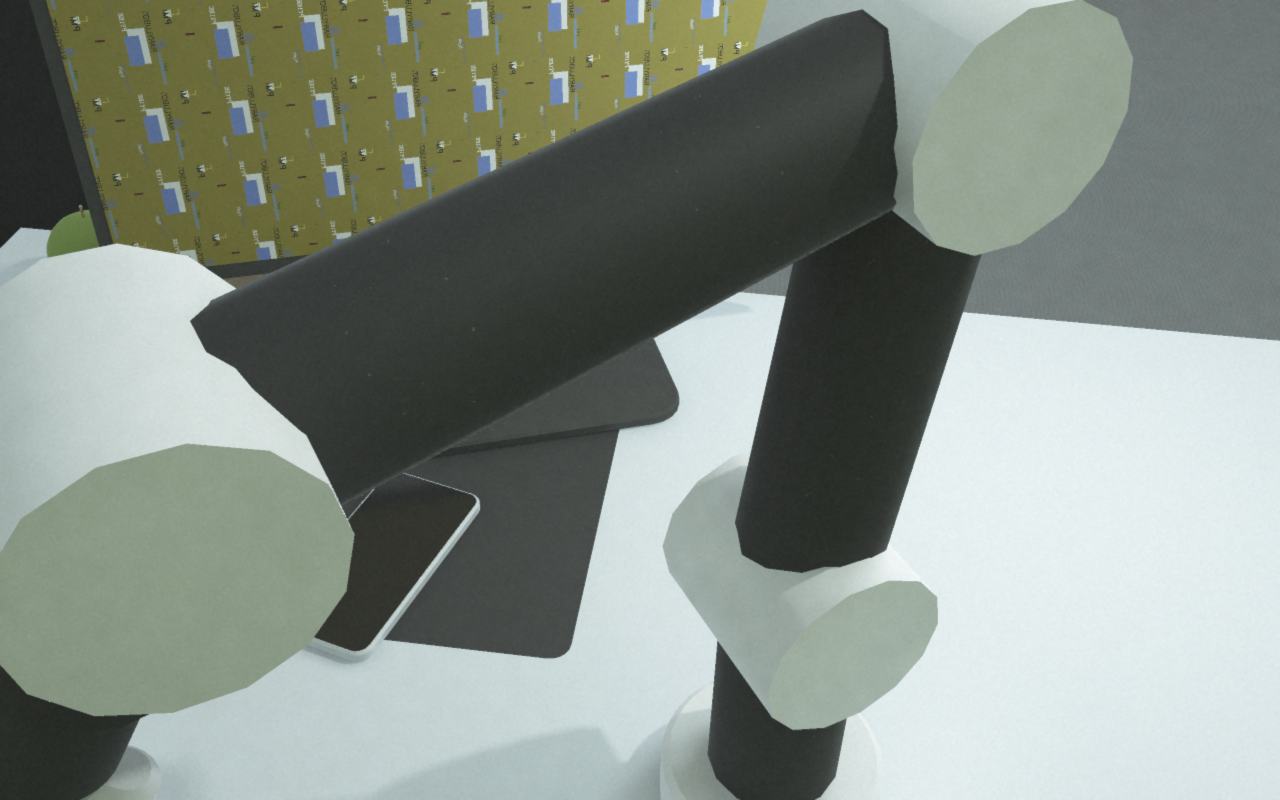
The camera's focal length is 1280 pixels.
**What's the camera's distance to the phone @ (393, 559), in cm?**
81.2 cm

**What's the depth of the spot at (913, 329) in this frame, in cm?**
47.1 cm

**Of the spot at (1161, 80) and the spot at (207, 712), which lies nearer to the camera?**
The spot at (207, 712)

